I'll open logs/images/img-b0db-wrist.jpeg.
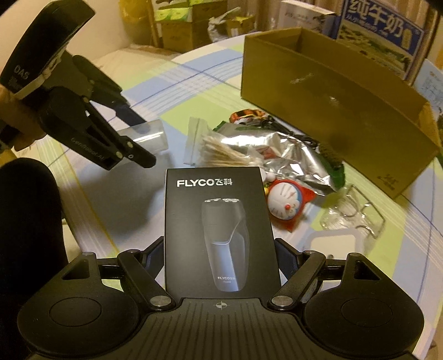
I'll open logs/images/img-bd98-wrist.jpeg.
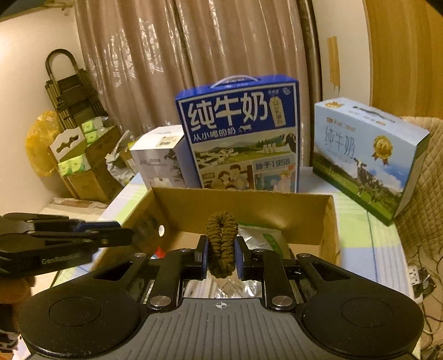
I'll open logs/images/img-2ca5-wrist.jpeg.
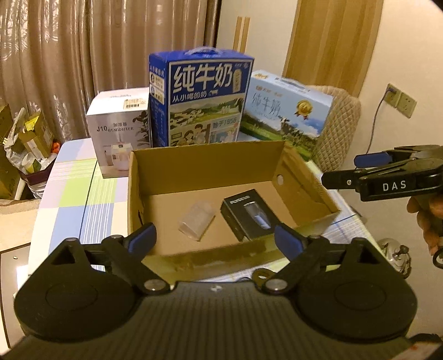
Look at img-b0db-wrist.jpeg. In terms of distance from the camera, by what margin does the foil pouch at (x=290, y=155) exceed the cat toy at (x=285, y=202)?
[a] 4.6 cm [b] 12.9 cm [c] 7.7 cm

a

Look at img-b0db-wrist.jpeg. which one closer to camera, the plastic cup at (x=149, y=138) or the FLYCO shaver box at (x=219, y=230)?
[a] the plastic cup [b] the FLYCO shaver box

b

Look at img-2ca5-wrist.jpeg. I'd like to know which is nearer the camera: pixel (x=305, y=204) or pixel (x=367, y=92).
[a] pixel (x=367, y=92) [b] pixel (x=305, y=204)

b

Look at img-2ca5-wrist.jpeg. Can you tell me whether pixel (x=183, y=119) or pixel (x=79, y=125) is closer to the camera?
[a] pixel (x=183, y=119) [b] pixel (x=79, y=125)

a

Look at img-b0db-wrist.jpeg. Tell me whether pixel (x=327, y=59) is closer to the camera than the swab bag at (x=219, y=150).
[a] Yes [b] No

b

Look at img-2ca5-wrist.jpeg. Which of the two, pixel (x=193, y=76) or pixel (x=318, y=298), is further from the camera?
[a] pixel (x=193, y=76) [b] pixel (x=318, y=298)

a

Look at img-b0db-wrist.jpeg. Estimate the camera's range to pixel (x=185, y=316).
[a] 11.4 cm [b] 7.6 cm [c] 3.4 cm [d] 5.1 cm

d

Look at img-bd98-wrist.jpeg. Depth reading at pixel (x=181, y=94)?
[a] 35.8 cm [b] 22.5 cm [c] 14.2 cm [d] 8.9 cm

a

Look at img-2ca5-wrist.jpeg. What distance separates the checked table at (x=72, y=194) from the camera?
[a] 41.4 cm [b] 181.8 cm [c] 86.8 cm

a

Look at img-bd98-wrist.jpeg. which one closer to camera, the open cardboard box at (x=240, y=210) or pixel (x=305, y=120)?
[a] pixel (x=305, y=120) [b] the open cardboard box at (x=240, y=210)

b

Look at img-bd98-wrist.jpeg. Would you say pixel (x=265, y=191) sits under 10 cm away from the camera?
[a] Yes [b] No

b

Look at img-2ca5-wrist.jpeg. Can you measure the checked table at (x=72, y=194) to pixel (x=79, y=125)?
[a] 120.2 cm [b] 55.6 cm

a

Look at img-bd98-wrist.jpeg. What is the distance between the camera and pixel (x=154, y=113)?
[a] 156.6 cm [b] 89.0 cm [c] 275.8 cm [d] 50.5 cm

a

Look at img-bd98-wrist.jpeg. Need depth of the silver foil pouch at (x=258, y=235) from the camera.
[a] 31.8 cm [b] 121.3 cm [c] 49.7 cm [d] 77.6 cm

a

